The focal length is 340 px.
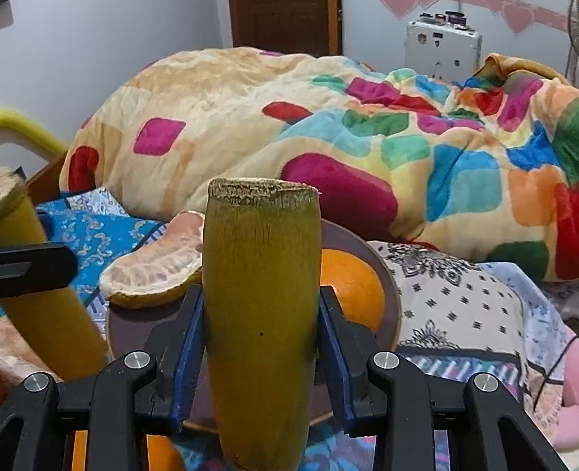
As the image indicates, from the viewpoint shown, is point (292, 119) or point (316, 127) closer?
point (316, 127)

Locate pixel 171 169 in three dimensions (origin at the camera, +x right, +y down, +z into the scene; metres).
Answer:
(-0.183, -0.102, 0.499)

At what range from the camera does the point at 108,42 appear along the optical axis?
1.329 m

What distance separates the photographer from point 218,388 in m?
0.106

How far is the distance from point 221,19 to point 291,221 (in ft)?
9.494

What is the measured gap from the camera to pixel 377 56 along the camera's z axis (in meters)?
1.717

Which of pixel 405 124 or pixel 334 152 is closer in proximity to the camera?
pixel 334 152

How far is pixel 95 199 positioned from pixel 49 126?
1065mm

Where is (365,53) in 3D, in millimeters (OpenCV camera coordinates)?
(459, -1031, 1728)

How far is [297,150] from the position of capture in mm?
428

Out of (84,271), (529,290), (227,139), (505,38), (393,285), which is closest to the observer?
(393,285)

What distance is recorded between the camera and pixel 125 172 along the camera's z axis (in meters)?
0.543

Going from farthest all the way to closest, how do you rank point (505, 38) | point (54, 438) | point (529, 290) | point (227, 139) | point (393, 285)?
point (505, 38)
point (227, 139)
point (529, 290)
point (393, 285)
point (54, 438)

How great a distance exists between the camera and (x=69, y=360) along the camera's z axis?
5.11 inches

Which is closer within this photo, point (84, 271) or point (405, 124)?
point (84, 271)

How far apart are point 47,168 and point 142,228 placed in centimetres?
51.8

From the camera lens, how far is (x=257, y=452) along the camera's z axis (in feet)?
0.350

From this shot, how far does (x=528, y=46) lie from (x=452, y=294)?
1984 mm

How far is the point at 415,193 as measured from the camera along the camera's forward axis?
1.399ft

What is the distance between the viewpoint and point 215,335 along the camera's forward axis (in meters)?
0.101

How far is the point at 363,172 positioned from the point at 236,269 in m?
0.355

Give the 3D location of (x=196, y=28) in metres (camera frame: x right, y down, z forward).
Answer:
(-0.645, -1.485, 2.061)

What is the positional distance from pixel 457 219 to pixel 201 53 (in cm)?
71.8
